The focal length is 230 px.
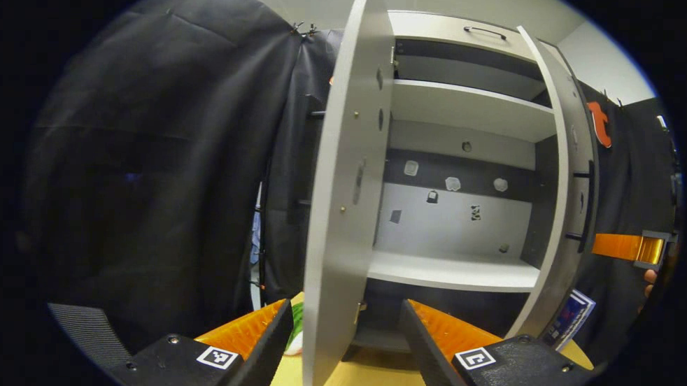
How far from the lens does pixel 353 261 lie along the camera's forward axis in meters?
0.248

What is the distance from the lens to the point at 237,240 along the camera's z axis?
2.085 ft

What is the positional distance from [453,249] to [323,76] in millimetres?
841

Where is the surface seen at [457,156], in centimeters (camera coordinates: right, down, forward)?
(33.9, -12.8, 60.3)

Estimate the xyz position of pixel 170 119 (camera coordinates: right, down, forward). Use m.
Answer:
(-0.428, -0.217, 0.401)

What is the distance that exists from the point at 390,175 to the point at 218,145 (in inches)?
20.05

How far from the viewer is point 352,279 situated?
26.2 cm

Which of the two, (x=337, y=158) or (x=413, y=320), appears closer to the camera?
(x=413, y=320)

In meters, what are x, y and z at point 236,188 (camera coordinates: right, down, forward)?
(-0.322, -0.019, 0.616)

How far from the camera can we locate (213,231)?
1.819ft

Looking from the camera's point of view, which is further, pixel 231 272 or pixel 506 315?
pixel 231 272

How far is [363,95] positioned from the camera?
203 millimetres

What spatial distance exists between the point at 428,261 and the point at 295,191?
494 millimetres

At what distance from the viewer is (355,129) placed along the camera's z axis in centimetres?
19.4

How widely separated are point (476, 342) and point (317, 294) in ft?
0.405

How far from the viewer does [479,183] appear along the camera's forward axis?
57.8cm

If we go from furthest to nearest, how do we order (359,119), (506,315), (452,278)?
(506,315) > (452,278) > (359,119)

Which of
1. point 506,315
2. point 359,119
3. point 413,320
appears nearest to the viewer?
point 413,320

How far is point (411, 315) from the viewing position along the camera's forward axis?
113 millimetres

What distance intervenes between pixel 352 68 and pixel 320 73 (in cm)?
75.0

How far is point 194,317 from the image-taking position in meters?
0.454

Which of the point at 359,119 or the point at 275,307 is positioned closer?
the point at 275,307

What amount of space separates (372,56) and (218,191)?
1.788ft
